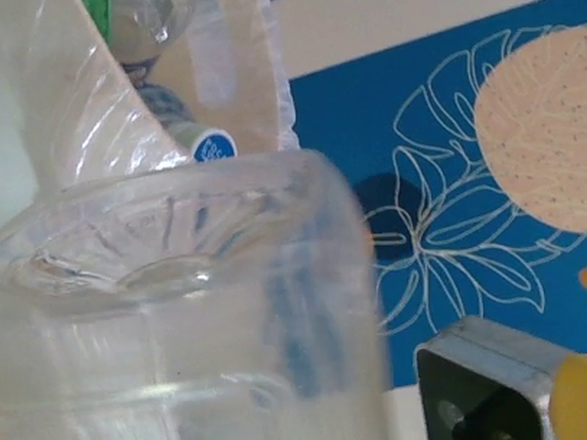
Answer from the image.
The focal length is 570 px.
Input: For this image, determine the depth of the point at (x=447, y=359).
(a) 16.5 centimeters (b) 11.6 centimeters
Output: (a)
Input: In terms of distance from the camera, by what margin does the point at (x=374, y=5) exceed the point at (x=456, y=419)?
(a) 223.3 centimeters (b) 54.0 centimeters (c) 139.1 centimeters (d) 86.6 centimeters
Output: (b)
Input: How much distance separates the camera from the point at (x=560, y=136)?
(a) 145.4 centimeters (b) 67.6 centimeters (c) 31.4 centimeters
Output: (b)
Input: the depth at the point at (x=9, y=209)?
(a) 20.7 centimeters (b) 14.3 centimeters (c) 9.9 centimeters (d) 6.8 centimeters
Output: (a)
Input: Quick one: depth of the point at (x=137, y=111)?
(a) 25.8 centimeters (b) 16.7 centimeters
Output: (b)
